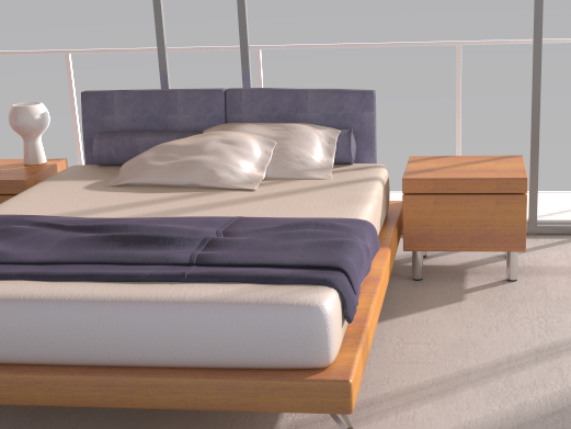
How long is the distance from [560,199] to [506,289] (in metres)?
1.62

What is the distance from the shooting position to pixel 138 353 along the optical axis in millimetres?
3372

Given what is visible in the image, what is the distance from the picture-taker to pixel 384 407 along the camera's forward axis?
12.1 feet

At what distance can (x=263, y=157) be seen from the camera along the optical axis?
5049 mm

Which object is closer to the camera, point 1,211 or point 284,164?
point 1,211

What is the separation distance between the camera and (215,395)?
331cm

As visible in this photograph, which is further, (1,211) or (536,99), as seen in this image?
(536,99)

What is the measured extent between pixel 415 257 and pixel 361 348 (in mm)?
1646

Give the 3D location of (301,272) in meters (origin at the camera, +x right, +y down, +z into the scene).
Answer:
(0.06, 0.21, 3.47)

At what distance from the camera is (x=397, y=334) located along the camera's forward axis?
4390 mm

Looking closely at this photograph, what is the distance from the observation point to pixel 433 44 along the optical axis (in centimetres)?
636

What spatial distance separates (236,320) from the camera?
10.7ft

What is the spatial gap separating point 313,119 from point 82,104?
133 cm

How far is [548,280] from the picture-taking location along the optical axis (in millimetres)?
4987

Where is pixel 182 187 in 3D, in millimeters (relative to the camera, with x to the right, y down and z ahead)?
(-514, -135, 4941)

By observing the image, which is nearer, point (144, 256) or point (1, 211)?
point (144, 256)

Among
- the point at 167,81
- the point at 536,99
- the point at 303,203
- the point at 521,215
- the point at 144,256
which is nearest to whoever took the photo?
the point at 144,256

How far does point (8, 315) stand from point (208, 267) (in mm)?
715

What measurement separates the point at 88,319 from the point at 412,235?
2.10 metres

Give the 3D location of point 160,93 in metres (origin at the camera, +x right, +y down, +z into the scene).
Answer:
(-0.70, -0.67, 5.57)

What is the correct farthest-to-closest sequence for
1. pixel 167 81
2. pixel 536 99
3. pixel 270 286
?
pixel 167 81 > pixel 536 99 > pixel 270 286

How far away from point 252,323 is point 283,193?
152 cm

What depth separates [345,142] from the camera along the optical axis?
522 cm
